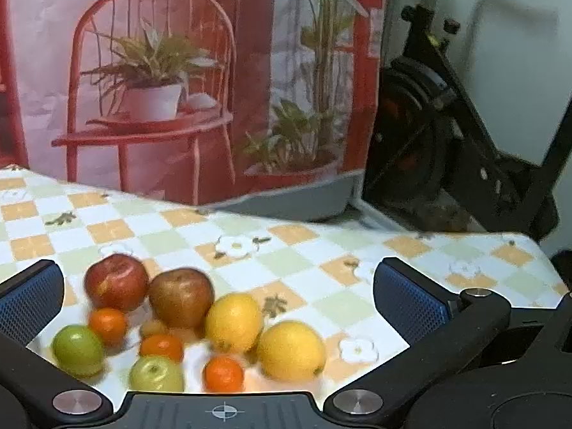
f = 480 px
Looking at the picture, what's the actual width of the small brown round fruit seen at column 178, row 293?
62 millimetres

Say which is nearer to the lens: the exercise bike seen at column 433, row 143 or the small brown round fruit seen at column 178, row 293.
The small brown round fruit

